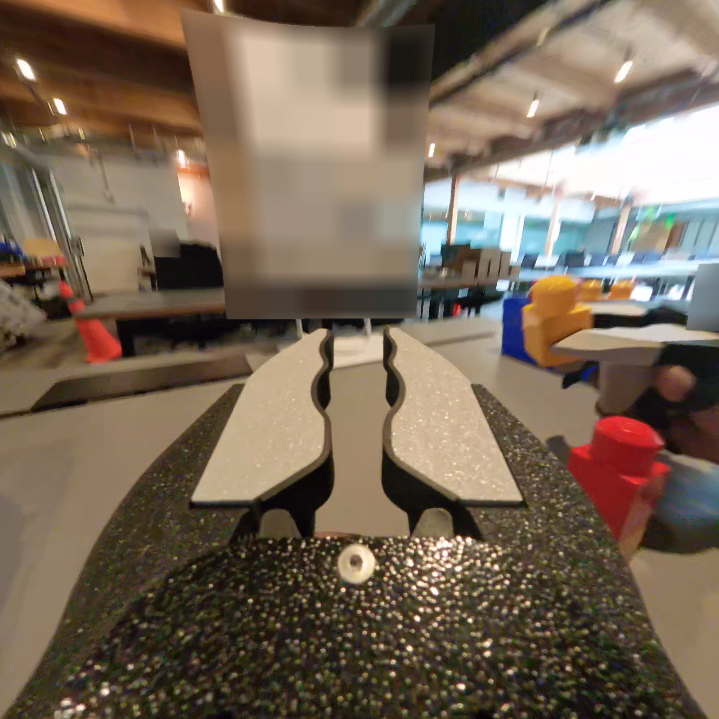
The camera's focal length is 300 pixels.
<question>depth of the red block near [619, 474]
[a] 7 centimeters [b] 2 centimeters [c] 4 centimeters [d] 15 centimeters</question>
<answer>d</answer>
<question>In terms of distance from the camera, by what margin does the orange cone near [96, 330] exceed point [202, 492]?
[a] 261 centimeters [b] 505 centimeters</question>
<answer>a</answer>
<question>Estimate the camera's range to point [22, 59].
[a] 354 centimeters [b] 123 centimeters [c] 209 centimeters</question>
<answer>a</answer>
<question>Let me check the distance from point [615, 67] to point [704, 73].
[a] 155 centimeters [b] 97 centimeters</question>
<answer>b</answer>
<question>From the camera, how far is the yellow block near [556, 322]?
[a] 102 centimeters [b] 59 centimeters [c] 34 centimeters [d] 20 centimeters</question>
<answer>d</answer>
